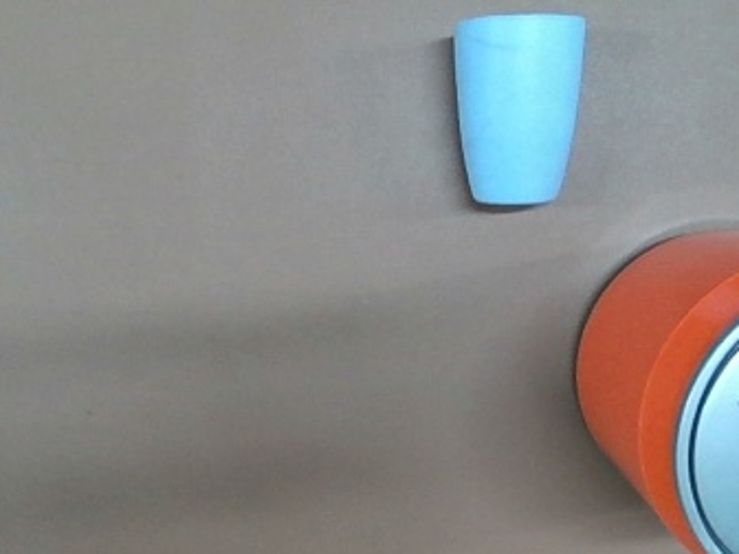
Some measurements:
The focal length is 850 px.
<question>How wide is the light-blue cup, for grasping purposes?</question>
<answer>about 70 mm</answer>
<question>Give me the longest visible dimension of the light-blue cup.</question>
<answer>about 105 mm</answer>
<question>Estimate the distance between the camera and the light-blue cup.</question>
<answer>about 482 mm</answer>
